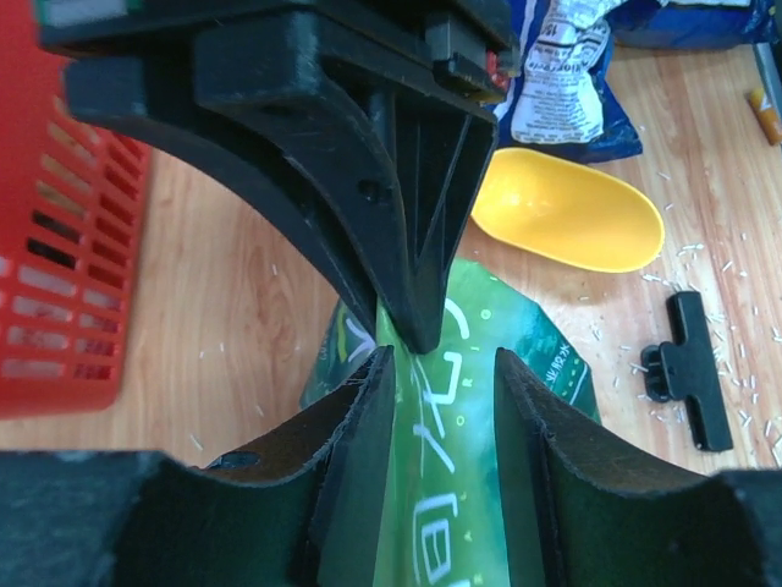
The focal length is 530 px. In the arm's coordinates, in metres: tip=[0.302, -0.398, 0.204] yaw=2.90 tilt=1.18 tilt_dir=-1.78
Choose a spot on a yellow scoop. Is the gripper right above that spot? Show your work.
Yellow scoop: pixel (555, 208)
Going straight down, the gripper lands at: (450, 376)
Gap right in the image: about 0.057 m
Gap up in the image: about 0.124 m
Image right, in the arm's axes = (cos(yaw), sin(yaw)) = (cos(2.90), sin(2.90)) = (-0.971, 0.239)
Image up, in the arm's axes = (-sin(yaw), cos(yaw)) = (-0.239, -0.971)
Move = gap right * image right + gap up * image up = 0.057 * (-0.971, 0.239) + 0.124 * (-0.239, -0.971) = (-0.085, -0.107) m
Target = tip + move = (0.302, -0.398) + (-0.085, -0.107) = (0.217, -0.505) m
Length of the move = sqrt((-0.085)^2 + (-0.107)^2) = 0.137 m
Lined up (within 0.02 m)? 0.137 >= 0.02, so no
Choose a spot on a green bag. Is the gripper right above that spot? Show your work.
Green bag: pixel (455, 379)
Going straight down, the gripper lands at: (450, 376)
Gap right in the image: about 0.001 m
Gap up in the image: about -0.001 m
Image right, in the arm's axes = (cos(yaw), sin(yaw)) = (cos(2.90), sin(2.90)) = (-0.971, 0.239)
Image up, in the arm's axes = (-sin(yaw), cos(yaw)) = (-0.239, -0.971)
Move = gap right * image right + gap up * image up = 0.001 * (-0.971, 0.239) + (-0.001) * (-0.239, -0.971) = (-0.001, 0.001) m
Target = tip + move = (0.302, -0.398) + (-0.001, 0.001) = (0.301, -0.397) m
Length of the move = sqrt((-0.001)^2 + 0.001^2) = 0.001 m
Lined up (within 0.02 m)? 0.001 < 0.02, so yes
